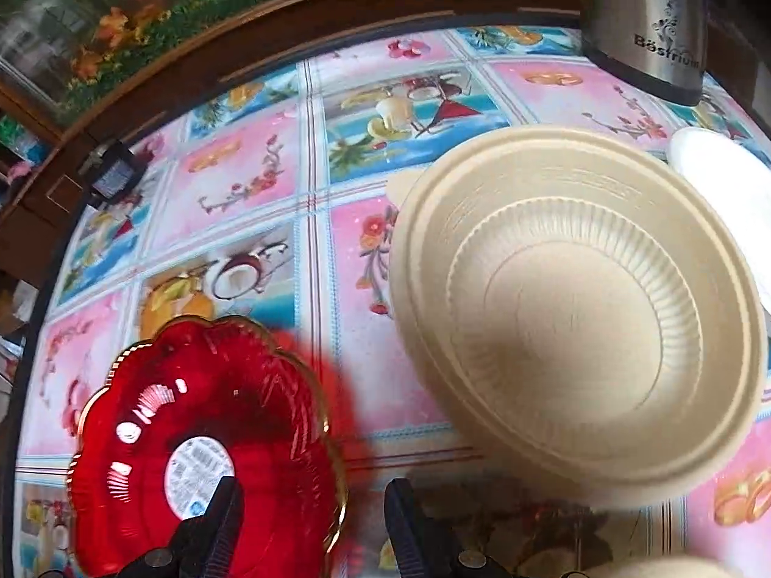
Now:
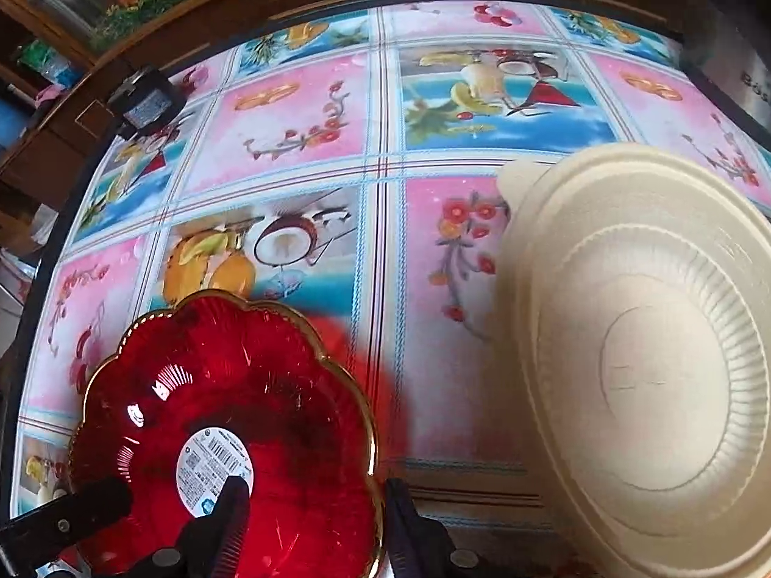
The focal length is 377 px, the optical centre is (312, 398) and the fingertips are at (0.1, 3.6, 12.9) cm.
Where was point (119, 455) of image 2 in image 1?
[111, 478]
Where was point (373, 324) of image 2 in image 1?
[313, 330]
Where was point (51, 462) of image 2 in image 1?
[49, 502]
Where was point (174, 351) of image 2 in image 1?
[154, 376]
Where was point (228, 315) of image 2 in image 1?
[198, 335]
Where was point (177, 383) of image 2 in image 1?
[160, 403]
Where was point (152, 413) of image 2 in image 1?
[139, 436]
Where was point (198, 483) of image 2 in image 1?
[186, 489]
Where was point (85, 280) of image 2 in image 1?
[70, 336]
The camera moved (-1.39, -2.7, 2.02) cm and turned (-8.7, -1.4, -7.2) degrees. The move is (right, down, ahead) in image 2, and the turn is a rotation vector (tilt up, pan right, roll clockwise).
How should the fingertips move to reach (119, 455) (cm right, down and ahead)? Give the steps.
Same point in image 1: (111, 478)
Lens distortion: large, but it mostly cancels out here
With the camera's turn undone = (111, 478) rotated by (8.7, 1.4, 7.2) degrees = (121, 395)
Parallax in y = 395 - 455 = -60 px
Pixels from centre = 395 - 398 = -3 px
Depth = (focal length × move down - pixels from centre × move ahead) / parallax = (377 × (-2.7) - (-3) × 2.02) / (-60) = (-1017.9 - (-6.06)) / (-60) = -1011.84 / (-60) = 16.9 cm
Right of the camera ≈ -9.7 cm
Down from the camera ≈ 2.8 cm
From the fingertips = (right, down, depth) - fingertips = (-9.7, 2.8, 16.9) - (0.1, 3.6, 12.9) = (-9.8, -0.8, 4.0) cm
Between the fingers? no
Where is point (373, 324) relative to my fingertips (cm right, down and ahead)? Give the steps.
Same point in image 1: (313, 330)
Lens distortion: small
With the camera's turn undone = (313, 330) rotated by (8.7, 1.4, 7.2) degrees = (335, 270)
Parallax in y = 270 - 324 = -54 px
Pixels from centre = 270 - 398 = -128 px
Depth = (focal length × move down - pixels from centre × move ahead) / parallax = (377 × (-2.7) - (-128) × 2.02) / (-54) = (-1017.9 - (-258.56)) / (-54) = -759.34 / (-54) = 14.1 cm
Right of the camera = (x - centre x) × depth / focal length = (373 - 312) × 14.1 / 377 = 2.3 cm
Down from the camera = (y - centre y) × depth / focal length = (324 - 398) × 14.1 / 377 = -2.8 cm
From the fingertips = (right, down, depth) - fingertips = (2.3, -2.8, 14.1) - (0.1, 3.6, 12.9) = (2.2, -6.4, 1.2) cm
Between the fingers? no
